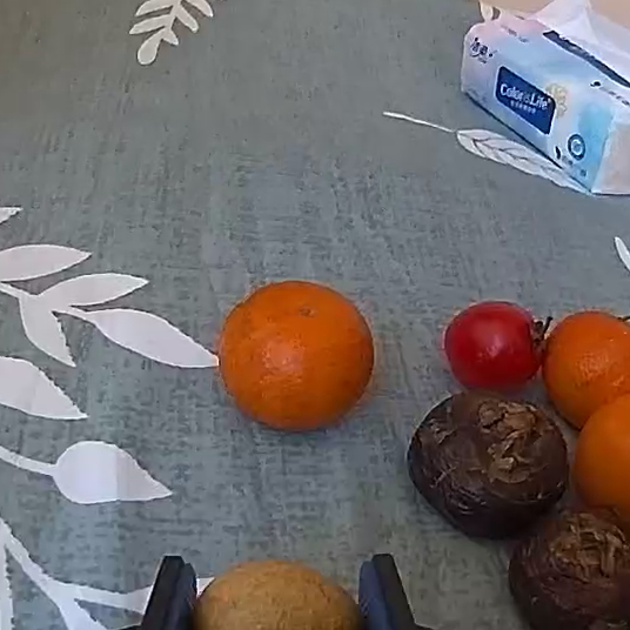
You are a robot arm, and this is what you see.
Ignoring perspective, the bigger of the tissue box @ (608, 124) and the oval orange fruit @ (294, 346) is the tissue box.
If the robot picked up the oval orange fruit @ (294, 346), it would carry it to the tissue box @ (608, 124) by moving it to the right in the frame.
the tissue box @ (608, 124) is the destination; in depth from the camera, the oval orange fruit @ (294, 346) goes farther
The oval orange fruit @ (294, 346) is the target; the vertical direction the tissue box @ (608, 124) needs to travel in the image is down.
